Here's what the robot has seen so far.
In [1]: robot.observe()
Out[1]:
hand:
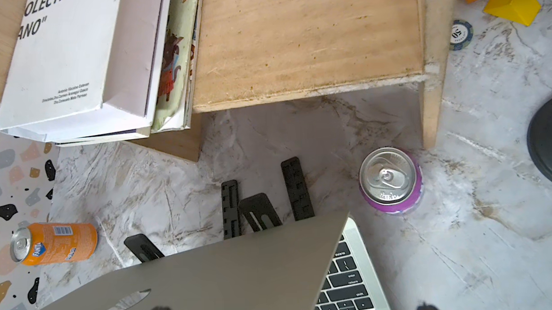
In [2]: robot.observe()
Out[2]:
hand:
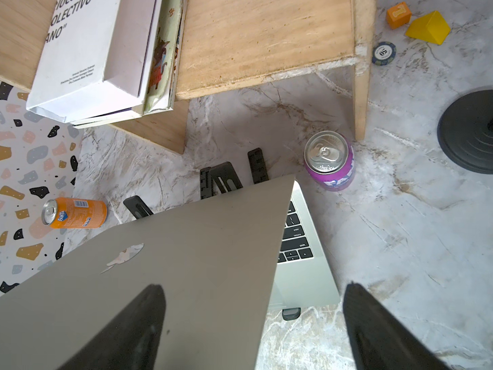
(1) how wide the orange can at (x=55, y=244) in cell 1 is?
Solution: Best guess: 6.5 cm.
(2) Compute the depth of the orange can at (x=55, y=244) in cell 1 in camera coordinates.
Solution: 51.6 cm, roughly.
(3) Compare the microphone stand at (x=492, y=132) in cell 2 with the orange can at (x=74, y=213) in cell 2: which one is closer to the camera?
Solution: The microphone stand, by the look of it.
